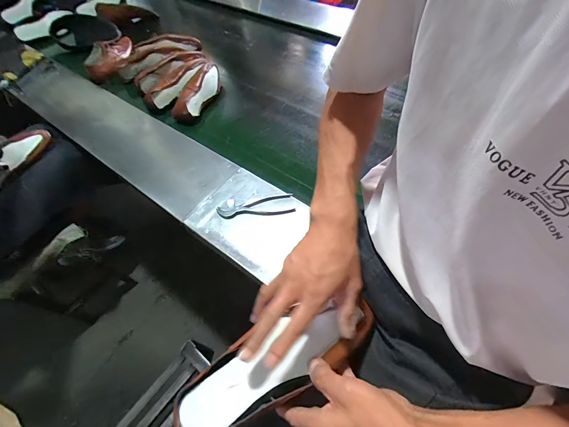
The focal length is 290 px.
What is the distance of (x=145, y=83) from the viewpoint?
1027 millimetres

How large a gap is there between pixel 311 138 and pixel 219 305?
2.806 feet

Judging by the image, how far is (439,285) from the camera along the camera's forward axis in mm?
312

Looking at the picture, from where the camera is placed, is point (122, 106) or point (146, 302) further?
point (146, 302)

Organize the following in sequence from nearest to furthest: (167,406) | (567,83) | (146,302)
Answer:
(567,83), (167,406), (146,302)

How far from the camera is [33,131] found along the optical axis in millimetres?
891

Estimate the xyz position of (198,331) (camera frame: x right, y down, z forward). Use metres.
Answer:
(-0.362, 0.499, 1.219)

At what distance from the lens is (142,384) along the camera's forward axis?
1203mm

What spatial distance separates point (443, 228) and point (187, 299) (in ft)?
4.035

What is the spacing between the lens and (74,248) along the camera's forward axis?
1.025 meters

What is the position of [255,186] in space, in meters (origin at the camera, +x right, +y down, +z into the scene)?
(-0.075, -0.071, 0.758)

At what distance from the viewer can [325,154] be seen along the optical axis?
40.0cm

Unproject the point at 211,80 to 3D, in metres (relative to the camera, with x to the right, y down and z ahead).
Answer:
(-0.257, -0.466, 1.008)

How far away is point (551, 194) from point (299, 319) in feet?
0.803

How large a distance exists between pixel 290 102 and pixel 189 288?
92.8 cm

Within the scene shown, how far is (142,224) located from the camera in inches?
51.08

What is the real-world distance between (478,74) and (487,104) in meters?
0.022

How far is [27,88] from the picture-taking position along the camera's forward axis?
1.152 m

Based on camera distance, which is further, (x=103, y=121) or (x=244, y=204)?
(x=103, y=121)

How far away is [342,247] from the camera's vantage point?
339 millimetres

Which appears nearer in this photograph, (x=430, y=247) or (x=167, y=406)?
(x=430, y=247)

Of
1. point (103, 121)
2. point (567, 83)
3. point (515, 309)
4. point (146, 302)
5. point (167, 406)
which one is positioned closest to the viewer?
point (567, 83)

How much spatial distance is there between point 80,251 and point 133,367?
551 mm
